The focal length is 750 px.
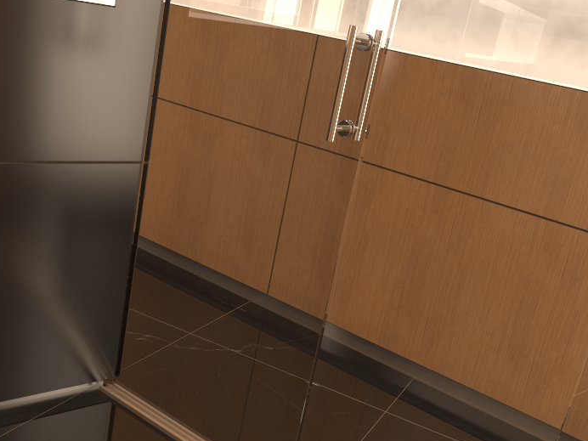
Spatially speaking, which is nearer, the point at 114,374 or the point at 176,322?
the point at 176,322

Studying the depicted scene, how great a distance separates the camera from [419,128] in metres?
3.38

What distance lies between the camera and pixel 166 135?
2.61m

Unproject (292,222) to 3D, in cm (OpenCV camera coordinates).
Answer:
(0, 1, 234)

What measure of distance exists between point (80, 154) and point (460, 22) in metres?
1.69

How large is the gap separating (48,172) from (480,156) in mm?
1777

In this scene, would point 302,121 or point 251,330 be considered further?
point 251,330

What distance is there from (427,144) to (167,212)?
4.25 feet

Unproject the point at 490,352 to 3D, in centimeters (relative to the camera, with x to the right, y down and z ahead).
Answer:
(86, 57, 330)

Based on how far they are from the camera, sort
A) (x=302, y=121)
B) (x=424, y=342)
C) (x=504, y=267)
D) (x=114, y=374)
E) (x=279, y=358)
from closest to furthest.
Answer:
(x=302, y=121)
(x=279, y=358)
(x=114, y=374)
(x=504, y=267)
(x=424, y=342)

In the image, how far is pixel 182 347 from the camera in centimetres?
268

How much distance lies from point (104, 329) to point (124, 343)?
10cm

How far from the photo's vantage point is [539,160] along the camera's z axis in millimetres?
3094

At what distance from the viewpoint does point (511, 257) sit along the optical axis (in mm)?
3199

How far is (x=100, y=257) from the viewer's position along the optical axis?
2712mm

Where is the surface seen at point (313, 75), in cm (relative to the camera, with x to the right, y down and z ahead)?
(6, -43, 224)

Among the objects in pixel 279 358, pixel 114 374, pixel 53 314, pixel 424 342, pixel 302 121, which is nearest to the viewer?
pixel 302 121

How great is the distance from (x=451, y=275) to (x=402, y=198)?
0.41 m

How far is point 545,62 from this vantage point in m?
3.05

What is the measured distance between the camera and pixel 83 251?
266cm

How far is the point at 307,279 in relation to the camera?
2329mm

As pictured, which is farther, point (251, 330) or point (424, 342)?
point (424, 342)

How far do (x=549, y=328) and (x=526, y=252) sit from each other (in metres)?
0.32
